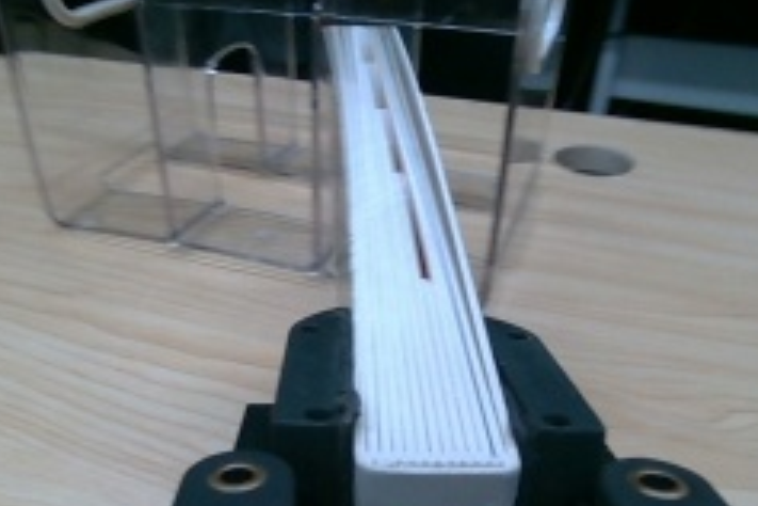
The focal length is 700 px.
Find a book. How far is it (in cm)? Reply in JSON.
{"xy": [426, 446], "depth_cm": 7.6}
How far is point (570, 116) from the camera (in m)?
0.51
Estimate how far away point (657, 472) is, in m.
0.07
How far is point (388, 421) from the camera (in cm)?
8.0
